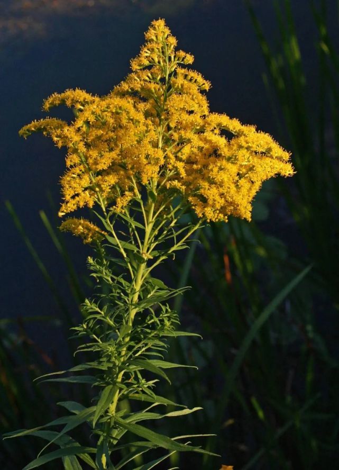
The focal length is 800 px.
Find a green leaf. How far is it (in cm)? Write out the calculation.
Location: (157, 438)
Edge pixels: (115, 420), (214, 454)
Size in the image = √((214 − 115)² + (454 − 420)²) = 105 px
True size ≈ 8.0 cm
Depth = focal length × true size / size in the image = 800 × 8.0 / 105 = 61.0 cm
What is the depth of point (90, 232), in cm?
66.2
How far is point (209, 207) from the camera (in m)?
0.63
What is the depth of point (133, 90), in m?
0.67
